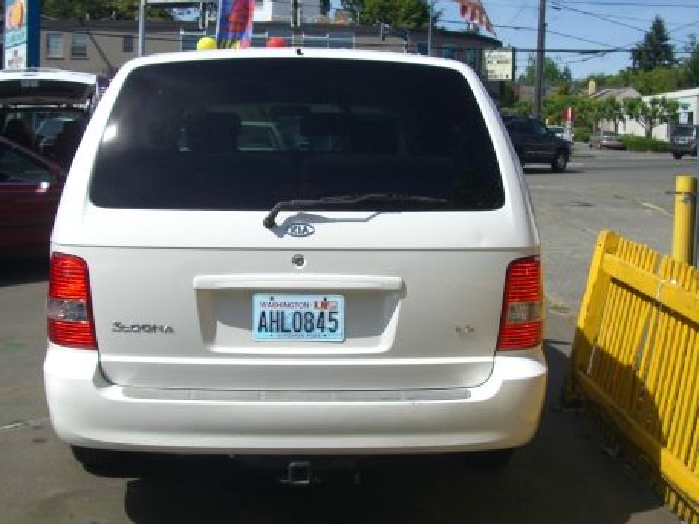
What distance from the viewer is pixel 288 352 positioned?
3.68 meters

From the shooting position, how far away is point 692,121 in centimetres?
6564

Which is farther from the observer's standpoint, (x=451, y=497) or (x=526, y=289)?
(x=451, y=497)

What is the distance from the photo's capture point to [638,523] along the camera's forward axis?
171 inches

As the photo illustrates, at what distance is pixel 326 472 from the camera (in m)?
3.83

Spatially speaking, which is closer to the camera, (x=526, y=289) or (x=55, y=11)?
(x=526, y=289)

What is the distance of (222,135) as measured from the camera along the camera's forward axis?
414 cm

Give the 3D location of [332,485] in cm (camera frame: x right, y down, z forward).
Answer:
(-8, 107, 468)

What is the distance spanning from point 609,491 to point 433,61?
2200mm

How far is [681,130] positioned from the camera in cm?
4815

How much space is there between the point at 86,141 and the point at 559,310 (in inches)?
228

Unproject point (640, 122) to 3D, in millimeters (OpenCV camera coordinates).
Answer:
(22528, -10789, 77113)

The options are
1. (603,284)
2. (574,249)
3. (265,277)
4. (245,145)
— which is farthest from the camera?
(574,249)

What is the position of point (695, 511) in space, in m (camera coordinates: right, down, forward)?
(1.45, 1.05, 4.16)

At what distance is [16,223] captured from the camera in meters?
10.1

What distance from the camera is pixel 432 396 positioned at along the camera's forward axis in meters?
3.73

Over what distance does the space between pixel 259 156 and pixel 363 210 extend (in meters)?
0.51

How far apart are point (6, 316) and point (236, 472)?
179 inches

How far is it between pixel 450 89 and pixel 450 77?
7 cm

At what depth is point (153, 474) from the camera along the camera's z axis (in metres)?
4.58

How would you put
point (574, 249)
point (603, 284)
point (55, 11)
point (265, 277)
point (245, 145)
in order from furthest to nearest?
point (55, 11) > point (574, 249) > point (603, 284) > point (245, 145) > point (265, 277)

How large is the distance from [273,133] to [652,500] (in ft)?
8.07

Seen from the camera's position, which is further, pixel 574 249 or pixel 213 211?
pixel 574 249
